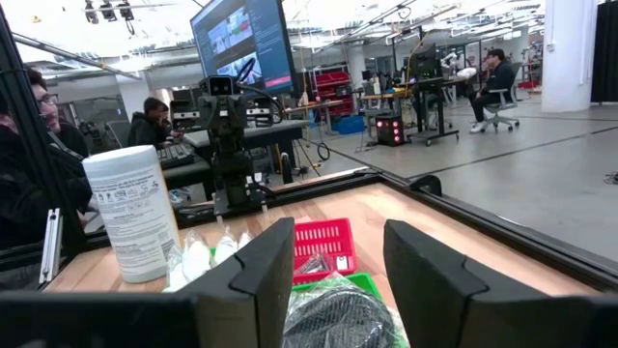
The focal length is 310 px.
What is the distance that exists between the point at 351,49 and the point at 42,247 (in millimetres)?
5814

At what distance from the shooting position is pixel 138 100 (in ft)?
17.685

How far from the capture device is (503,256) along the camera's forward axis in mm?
433

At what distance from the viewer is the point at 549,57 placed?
498.9cm

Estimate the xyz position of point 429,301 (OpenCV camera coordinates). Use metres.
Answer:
(0.028, 0.029, 0.073)

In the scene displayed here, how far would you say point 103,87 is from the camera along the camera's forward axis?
523.4 cm

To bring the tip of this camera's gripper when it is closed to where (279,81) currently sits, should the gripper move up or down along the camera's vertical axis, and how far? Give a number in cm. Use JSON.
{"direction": "up", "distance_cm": 34.1}

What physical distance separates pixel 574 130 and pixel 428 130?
2024mm

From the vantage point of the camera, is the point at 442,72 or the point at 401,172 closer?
the point at 401,172

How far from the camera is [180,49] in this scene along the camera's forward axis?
17.284 ft

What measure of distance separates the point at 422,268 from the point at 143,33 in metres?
6.200

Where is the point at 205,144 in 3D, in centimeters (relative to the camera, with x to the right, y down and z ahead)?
(-37.1, -11.0, 111.4)

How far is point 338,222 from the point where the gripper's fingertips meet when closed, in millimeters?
397

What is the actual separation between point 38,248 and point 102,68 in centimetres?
547.3

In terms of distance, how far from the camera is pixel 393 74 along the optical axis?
5.761 meters

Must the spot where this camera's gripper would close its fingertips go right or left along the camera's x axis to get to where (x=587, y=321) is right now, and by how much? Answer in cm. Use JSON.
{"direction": "right", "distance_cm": 2.2}

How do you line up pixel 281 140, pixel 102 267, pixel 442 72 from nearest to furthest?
pixel 102 267
pixel 281 140
pixel 442 72

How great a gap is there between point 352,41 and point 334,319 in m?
6.095

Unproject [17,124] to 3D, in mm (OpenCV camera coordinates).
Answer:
(-562, -99, 599)

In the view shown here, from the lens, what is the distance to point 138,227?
496 millimetres

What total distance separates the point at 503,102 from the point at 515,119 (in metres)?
0.484

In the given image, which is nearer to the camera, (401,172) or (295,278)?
(295,278)

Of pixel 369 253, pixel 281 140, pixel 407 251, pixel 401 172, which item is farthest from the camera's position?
pixel 401 172

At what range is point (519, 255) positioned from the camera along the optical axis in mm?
430

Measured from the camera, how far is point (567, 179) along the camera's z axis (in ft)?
9.532

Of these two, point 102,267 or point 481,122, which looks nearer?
point 102,267

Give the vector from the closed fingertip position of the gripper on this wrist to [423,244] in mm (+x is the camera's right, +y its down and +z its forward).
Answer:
(20, 0, -26)
